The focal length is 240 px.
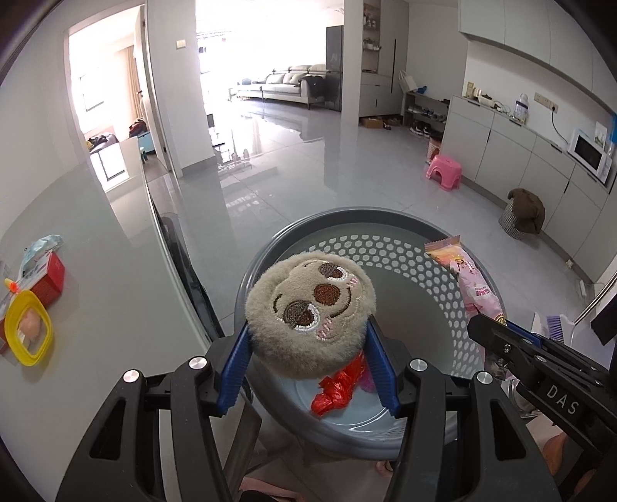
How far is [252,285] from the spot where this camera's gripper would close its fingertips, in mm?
85

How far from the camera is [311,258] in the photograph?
0.434 ft

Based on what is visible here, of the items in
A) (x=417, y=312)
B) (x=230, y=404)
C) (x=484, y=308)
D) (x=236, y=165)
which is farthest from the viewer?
(x=236, y=165)

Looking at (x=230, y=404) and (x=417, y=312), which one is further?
(x=417, y=312)

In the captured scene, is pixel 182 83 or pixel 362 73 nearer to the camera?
pixel 182 83

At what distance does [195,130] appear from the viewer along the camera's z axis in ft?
5.941

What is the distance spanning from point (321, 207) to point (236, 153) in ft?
4.536

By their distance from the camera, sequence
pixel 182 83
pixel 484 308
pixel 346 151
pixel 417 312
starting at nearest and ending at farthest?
1. pixel 484 308
2. pixel 417 312
3. pixel 182 83
4. pixel 346 151

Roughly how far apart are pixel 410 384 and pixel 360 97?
11.729 feet

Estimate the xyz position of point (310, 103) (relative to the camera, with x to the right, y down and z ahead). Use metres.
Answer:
(0.030, -2.857, 3.708)

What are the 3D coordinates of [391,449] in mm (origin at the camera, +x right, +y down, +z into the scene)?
(53, 122, 107)

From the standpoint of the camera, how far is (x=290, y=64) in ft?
13.347

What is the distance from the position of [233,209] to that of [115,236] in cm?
139.6

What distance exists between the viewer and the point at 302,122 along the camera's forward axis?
122.32 inches

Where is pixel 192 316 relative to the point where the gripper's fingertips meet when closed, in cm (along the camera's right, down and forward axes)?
(-8.7, 0.9, 2.9)

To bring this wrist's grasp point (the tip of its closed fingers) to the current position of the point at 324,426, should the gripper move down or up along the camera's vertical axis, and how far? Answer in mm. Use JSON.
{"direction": "down", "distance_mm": 72}

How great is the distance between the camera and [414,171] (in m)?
1.986

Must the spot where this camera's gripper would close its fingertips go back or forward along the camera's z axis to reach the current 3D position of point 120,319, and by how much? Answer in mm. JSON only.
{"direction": "forward", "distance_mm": 20}

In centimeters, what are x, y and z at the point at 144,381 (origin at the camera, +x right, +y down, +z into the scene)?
(-5.8, 4.3, 6.0)

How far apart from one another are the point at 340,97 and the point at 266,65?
2977 millimetres

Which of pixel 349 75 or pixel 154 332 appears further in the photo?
pixel 349 75

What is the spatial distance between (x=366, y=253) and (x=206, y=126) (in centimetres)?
224.7

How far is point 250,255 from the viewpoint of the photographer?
1255 millimetres

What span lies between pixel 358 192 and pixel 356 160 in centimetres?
61.1

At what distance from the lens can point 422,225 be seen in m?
0.262

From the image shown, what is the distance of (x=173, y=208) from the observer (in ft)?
5.275

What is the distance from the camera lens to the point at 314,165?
2.024 m
